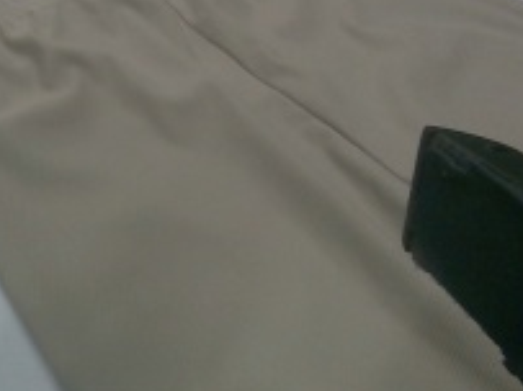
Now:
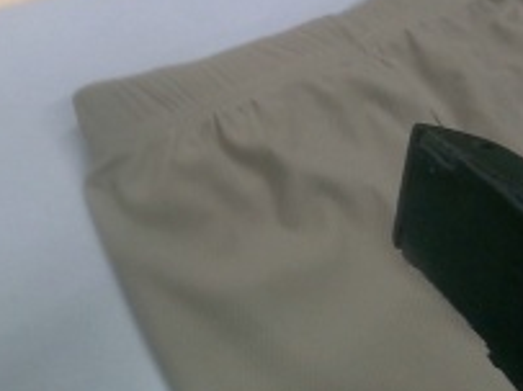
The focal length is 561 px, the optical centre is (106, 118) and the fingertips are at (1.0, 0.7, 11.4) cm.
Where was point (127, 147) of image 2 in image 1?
out of view
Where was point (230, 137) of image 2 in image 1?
[8, 35]
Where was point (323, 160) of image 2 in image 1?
[77, 43]
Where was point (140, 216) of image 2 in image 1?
out of view
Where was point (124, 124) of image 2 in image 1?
out of view
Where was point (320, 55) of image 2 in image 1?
out of view
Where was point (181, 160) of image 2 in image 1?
out of view
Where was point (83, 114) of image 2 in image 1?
out of view
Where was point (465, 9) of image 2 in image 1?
out of view
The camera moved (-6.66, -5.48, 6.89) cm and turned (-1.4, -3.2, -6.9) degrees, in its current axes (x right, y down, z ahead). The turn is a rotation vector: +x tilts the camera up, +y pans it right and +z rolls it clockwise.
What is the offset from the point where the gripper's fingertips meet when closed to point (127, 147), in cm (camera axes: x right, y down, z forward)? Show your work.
In image 1: out of view, so can't triangulate
Depth by eye ≈ 18.3 cm
Right of the camera = (x - centre x) * depth / focal length = (127 - 106) * 18.3 / 561 = 0.7 cm
Down from the camera = (y - centre y) * depth / focal length = (147 - 118) * 18.3 / 561 = 0.9 cm
From the fingertips = (right, down, depth) - fingertips = (0.7, 0.9, 18.3) - (1.0, 0.7, 11.4) = (-0.3, 0.2, 6.9) cm
Between the fingers? no
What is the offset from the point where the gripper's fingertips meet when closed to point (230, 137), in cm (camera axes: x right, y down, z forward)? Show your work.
In image 1: (8, 35)
Lens distortion: small
Corrected for the turn = (8, 35) rotated by (1.4, 3.2, 6.9) degrees = (51, 12)
Disparity in x = 51 - 230 = -179 px
Pixels from centre = 51 - 106 = -55 px
Depth = (focal length * move right - pixels from centre * move ahead) / disparity = (561 * (-6.66) - (-55) * 6.89) / (-179) = (-3736.26 - (-378.95)) / (-179) = -3357.31 / (-179) = 18.8 cm
Right of the camera = (x - centre x) * depth / focal length = (230 - 106) * 18.8 / 561 = 4.2 cm
Down from the camera = (y - centre y) * depth / focal length = (137 - 118) * 18.8 / 561 = 0.6 cm
From the fingertips = (right, down, depth) - fingertips = (4.2, 0.6, 18.8) - (1.0, 0.7, 11.4) = (3.2, -0.1, 7.4) cm
Between the fingers? no
